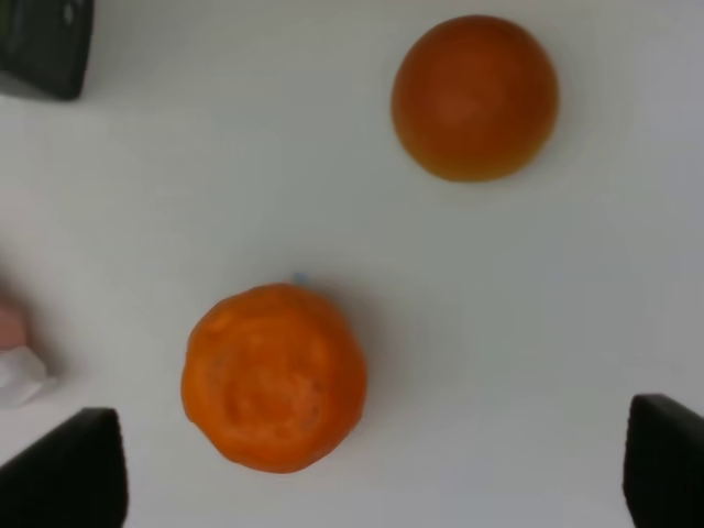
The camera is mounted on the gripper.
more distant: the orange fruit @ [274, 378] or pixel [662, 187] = Pixel [662, 187]
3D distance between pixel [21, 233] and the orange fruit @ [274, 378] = 0.16 m
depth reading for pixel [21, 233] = 0.32 m
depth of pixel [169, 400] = 0.31 m
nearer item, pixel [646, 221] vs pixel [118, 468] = Pixel [118, 468]
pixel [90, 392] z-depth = 0.31 m
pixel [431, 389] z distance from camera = 0.30 m
